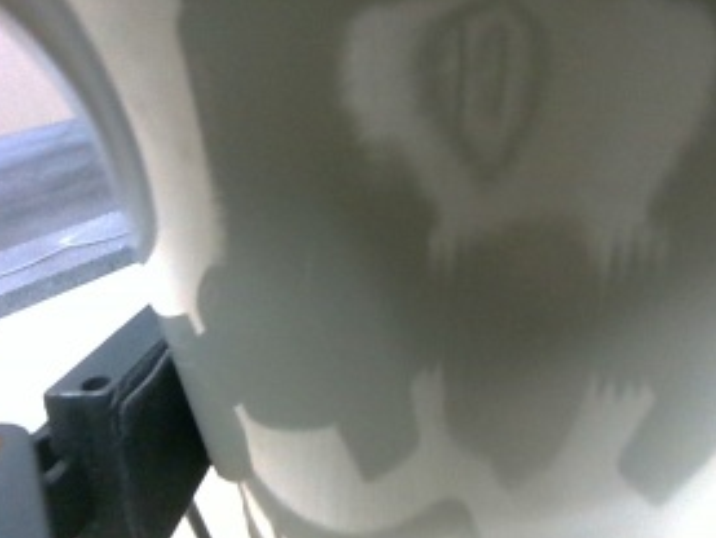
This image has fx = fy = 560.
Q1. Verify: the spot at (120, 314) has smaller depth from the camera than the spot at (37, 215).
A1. yes

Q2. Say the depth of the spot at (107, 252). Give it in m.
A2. approx. 1.51 metres

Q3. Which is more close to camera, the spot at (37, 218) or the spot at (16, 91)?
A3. the spot at (16, 91)

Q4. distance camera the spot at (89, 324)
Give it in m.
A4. approx. 0.30 metres

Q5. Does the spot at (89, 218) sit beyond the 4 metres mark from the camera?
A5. no

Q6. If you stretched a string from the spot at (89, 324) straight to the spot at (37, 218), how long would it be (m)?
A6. approx. 1.55 metres

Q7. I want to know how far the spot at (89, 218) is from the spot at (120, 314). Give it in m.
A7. approx. 1.48 metres

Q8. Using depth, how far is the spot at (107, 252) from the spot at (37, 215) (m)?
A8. approx. 0.31 metres

